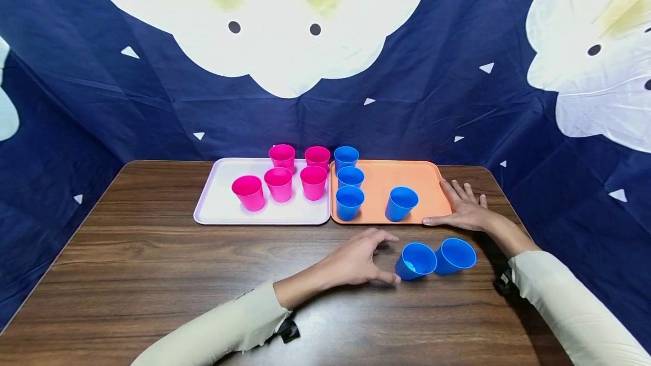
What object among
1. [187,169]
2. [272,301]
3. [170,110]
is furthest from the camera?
[187,169]

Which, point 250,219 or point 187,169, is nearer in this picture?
point 250,219

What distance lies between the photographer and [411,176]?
661mm

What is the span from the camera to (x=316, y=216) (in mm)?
554

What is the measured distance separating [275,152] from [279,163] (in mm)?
32

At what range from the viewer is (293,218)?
549 millimetres

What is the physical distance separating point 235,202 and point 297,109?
277mm

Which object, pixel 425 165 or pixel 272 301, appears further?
pixel 425 165

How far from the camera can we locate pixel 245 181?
500mm

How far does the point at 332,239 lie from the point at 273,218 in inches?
5.74

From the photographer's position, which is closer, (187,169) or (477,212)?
(477,212)

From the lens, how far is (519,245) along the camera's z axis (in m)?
0.436

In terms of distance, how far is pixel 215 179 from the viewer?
1.945 ft

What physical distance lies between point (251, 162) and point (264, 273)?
0.324 meters

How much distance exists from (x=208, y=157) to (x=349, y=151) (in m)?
0.381

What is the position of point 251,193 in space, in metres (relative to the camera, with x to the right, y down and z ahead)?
(-0.168, 0.025, 0.490)

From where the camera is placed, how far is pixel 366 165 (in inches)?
27.42

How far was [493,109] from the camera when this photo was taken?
1.750 ft

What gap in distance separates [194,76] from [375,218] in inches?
19.62

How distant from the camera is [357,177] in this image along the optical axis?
54.4 cm

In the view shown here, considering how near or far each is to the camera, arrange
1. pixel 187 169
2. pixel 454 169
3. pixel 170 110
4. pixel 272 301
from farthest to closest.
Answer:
1. pixel 454 169
2. pixel 187 169
3. pixel 170 110
4. pixel 272 301

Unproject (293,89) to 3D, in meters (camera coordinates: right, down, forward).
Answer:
(-0.083, -0.212, 0.496)

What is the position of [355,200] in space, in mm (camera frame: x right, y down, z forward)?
(47, 45, 522)
